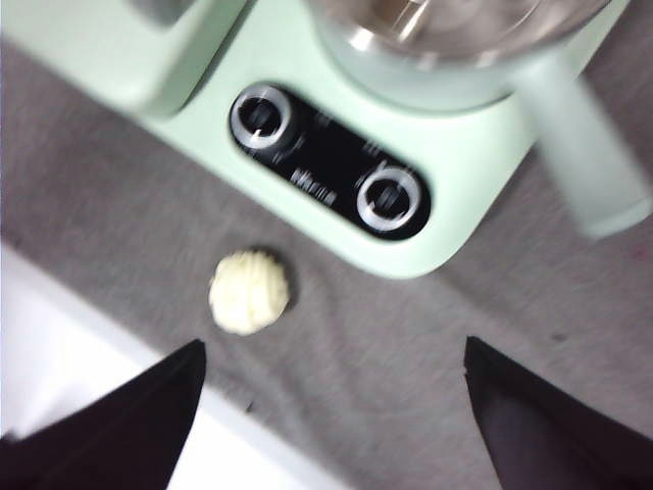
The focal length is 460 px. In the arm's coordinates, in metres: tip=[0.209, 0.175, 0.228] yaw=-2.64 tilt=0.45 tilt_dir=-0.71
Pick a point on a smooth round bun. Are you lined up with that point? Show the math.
Smooth round bun: pixel (248, 291)
Where the gripper would land: (382, 300)
Error right in the image ~ -0.087 m
Error up in the image ~ 0.006 m
Image right, in the arm's axes = (cos(yaw), sin(yaw)) = (cos(-2.64), sin(-2.64)) = (-0.877, -0.481)
Image up, in the arm's axes = (-sin(yaw), cos(yaw)) = (0.481, -0.877)
Move = error right * image right + error up * image up = -0.087 * (-0.877, -0.481) + 0.006 * (0.481, -0.877) = (0.079, 0.037) m
New position = tip + move = (0.209, 0.175) + (0.079, 0.037) = (0.288, 0.212) m
Length of the move = sqrt(0.079**2 + 0.037**2) = 0.087 m
Lined up (within 0.02 m)? 0.087 >= 0.02, so no
